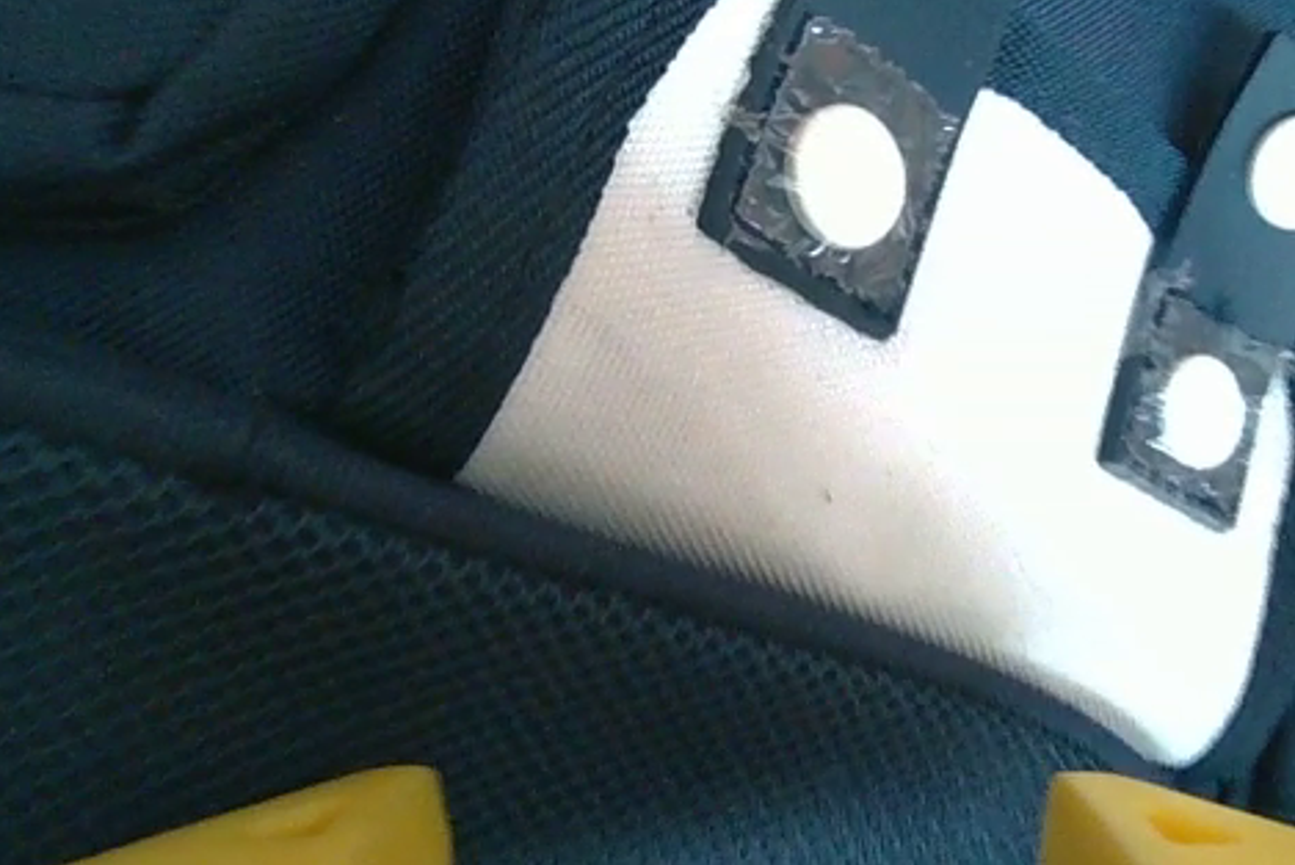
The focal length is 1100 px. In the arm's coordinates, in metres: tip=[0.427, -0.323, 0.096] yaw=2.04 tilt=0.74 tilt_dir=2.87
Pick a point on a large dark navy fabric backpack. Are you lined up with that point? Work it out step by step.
Large dark navy fabric backpack: pixel (746, 308)
Spot straight below the gripper: (710, 803)
Gap right in the picture ≈ 0.007 m
Gap up in the picture ≈ 0.047 m
Picture right, in the arm's axes = (cos(yaw), sin(yaw)) = (cos(2.04), sin(2.04)) = (-0.452, 0.892)
Picture up, in the arm's axes = (-sin(yaw), cos(yaw)) = (-0.892, -0.452)
Move = gap right * picture right + gap up * picture up = 0.007 * (-0.452, 0.892) + 0.047 * (-0.892, -0.452) = (-0.045, -0.015) m
New position = tip + move = (0.427, -0.323) + (-0.045, -0.015) = (0.382, -0.338) m
Distance to move = sqrt((-0.045)^2 + (-0.015)^2) = 0.047 m
Lined up (within 0.02 m)? 0.047 >= 0.02, so no
